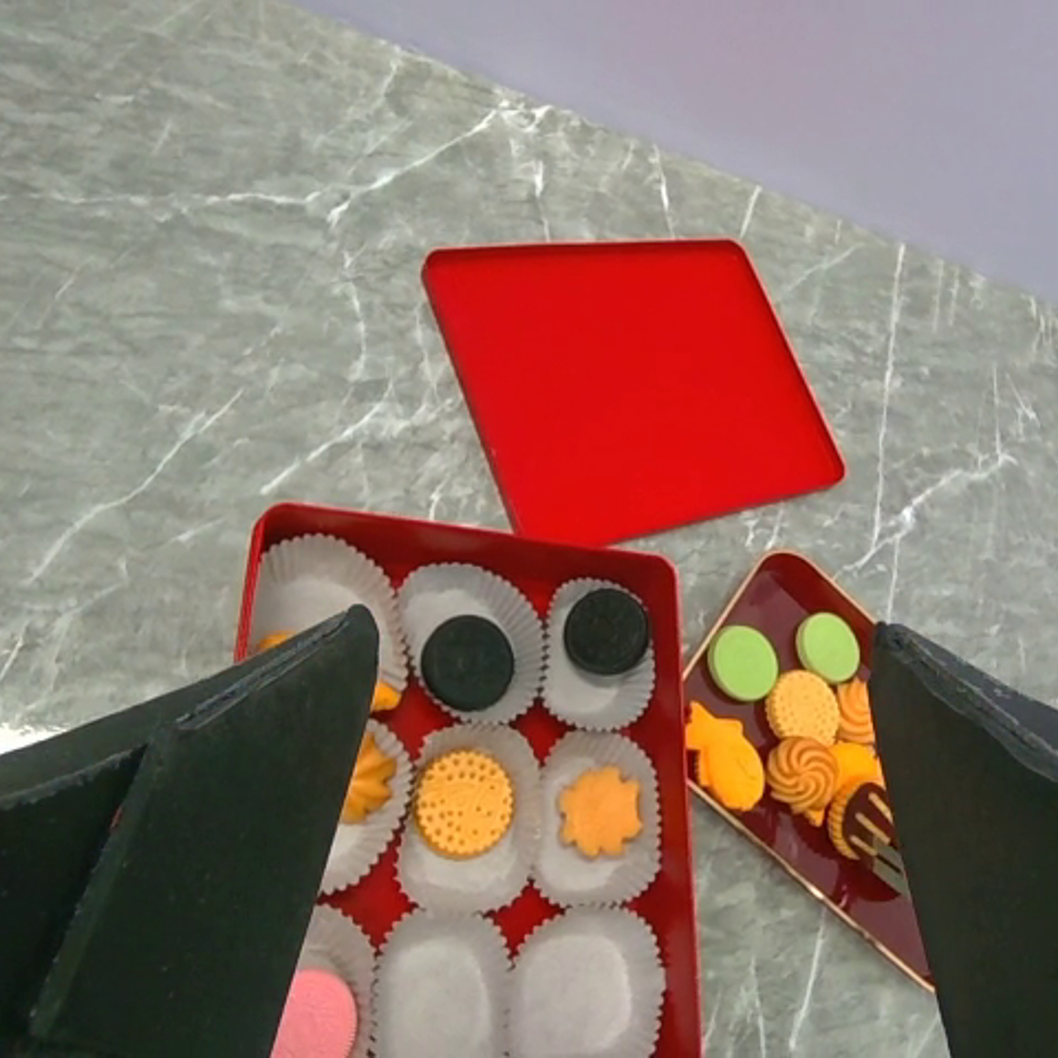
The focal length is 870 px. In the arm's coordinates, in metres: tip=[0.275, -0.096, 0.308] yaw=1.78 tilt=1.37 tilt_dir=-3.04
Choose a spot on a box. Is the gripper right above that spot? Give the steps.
Box: at (461, 536)
Spot straight below the gripper: (334, 831)
Gap right in the image: about 0.027 m
Gap up in the image: about 0.128 m
Image right, in the arm's axes = (cos(yaw), sin(yaw)) = (cos(1.78), sin(1.78)) = (-0.208, 0.978)
Image up, in the arm's axes = (-sin(yaw), cos(yaw)) = (-0.978, -0.208)
Move = gap right * image right + gap up * image up = 0.027 * (-0.208, 0.978) + 0.128 * (-0.978, -0.208) = (-0.131, 0.000) m
Target = tip + move = (0.275, -0.096) + (-0.131, 0.000) = (0.144, -0.096) m
Distance to move = sqrt((-0.131)^2 + 0.000^2) = 0.131 m
Lined up (within 0.02 m)? 0.131 >= 0.02, so no
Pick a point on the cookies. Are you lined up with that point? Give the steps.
Cookies: at (463, 805)
Spot straight below the gripper: (334, 831)
Gap right in the image: about 0.053 m
Gap up in the image: about 0.014 m
Image right, in the arm's axes = (cos(yaw), sin(yaw)) = (cos(1.78), sin(1.78)) = (-0.208, 0.978)
Image up, in the arm's axes = (-sin(yaw), cos(yaw)) = (-0.978, -0.208)
Move = gap right * image right + gap up * image up = 0.053 * (-0.208, 0.978) + 0.014 * (-0.978, -0.208) = (-0.025, 0.049) m
Target = tip + move = (0.275, -0.096) + (-0.025, 0.049) = (0.250, -0.047) m
Distance to move = sqrt((-0.025)^2 + 0.049^2) = 0.055 m
Lined up (within 0.02 m)? 0.055 >= 0.02, so no
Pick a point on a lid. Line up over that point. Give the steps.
Lid: at (624, 386)
Spot straight below the gripper: (334, 831)
Gap right in the image: about 0.128 m
Gap up in the image: about 0.279 m
Image right, in the arm's axes = (cos(yaw), sin(yaw)) = (cos(1.78), sin(1.78)) = (-0.208, 0.978)
Image up, in the arm's axes = (-sin(yaw), cos(yaw)) = (-0.978, -0.208)
Move = gap right * image right + gap up * image up = 0.128 * (-0.208, 0.978) + 0.279 * (-0.978, -0.208) = (-0.299, 0.067) m
Target = tip + move = (0.275, -0.096) + (-0.299, 0.067) = (-0.024, -0.029) m
Distance to move = sqrt((-0.299)^2 + 0.067^2) = 0.306 m
Already lined up (within 0.02 m)? 0.306 >= 0.02, so no
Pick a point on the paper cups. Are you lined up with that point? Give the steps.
Paper cups: at (448, 959)
Spot straight below the gripper: (334, 831)
Gap right in the image: about 0.056 m
Gap up in the image: about -0.051 m
Image right, in the arm's axes = (cos(yaw), sin(yaw)) = (cos(1.78), sin(1.78)) = (-0.208, 0.978)
Image up, in the arm's axes = (-sin(yaw), cos(yaw)) = (-0.978, -0.208)
Move = gap right * image right + gap up * image up = 0.056 * (-0.208, 0.978) + (-0.051) * (-0.978, -0.208) = (0.038, 0.065) m
Target = tip + move = (0.275, -0.096) + (0.038, 0.065) = (0.313, -0.031) m
Distance to move = sqrt(0.038^2 + 0.065^2) = 0.075 m
Lined up (within 0.02 m)? 0.075 >= 0.02, so no
